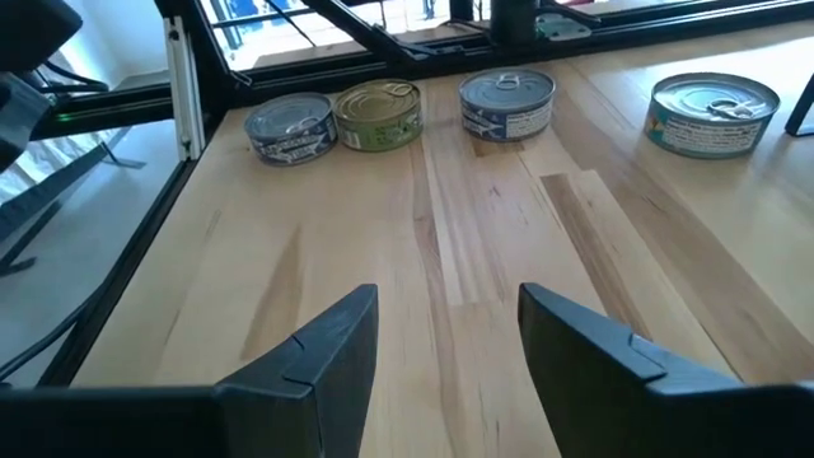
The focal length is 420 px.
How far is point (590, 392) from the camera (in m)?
0.071
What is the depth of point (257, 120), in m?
0.394
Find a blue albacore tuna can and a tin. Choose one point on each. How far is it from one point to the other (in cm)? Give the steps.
Blue albacore tuna can: at (289, 126), depth ≈ 37.8 cm
Tin: at (377, 108), depth ≈ 38.5 cm
Difference in the image plane ≈ 8.2 cm
Depth difference = 38.5 − 37.8 = 0.7 cm
Straight-line distance = √(difference in the image plane² + depth difference²) = √(8.2² + 0.7²) = 8.2 cm
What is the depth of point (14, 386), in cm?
22.4
